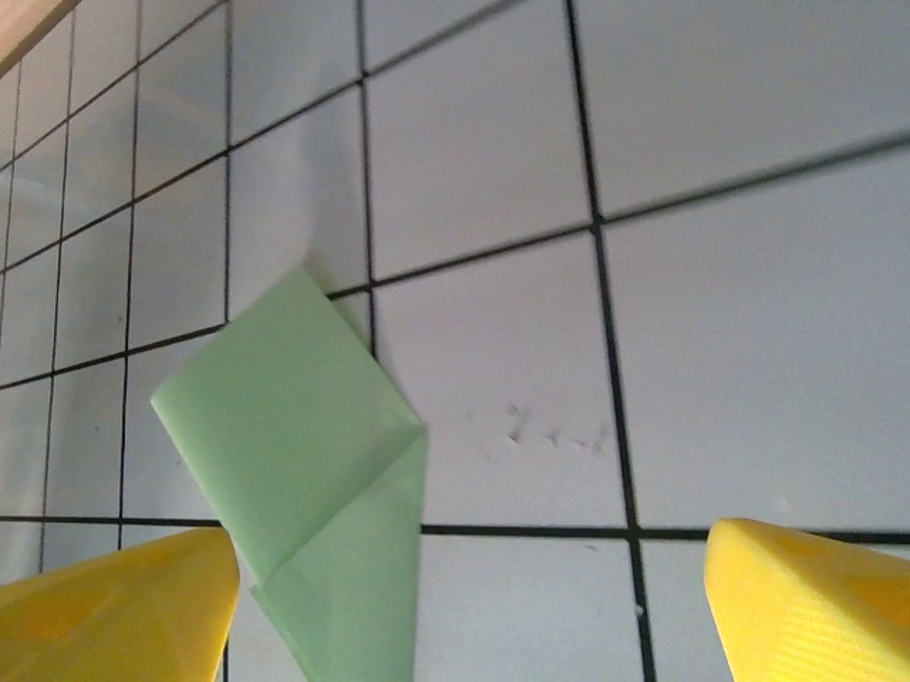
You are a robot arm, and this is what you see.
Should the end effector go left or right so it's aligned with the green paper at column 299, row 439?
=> Aligning the TCP with the green paper at column 299, row 439 requires a shift to the left.
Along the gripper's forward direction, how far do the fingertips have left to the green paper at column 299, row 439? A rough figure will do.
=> Along where the gripper points, the separation between its tips and the green paper at column 299, row 439 is 14 cm.
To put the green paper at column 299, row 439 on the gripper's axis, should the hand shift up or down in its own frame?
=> In the gripper frame, pointing straight at the green paper at column 299, row 439 requires the gripper to move down.
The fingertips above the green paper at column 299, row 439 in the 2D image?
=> No.
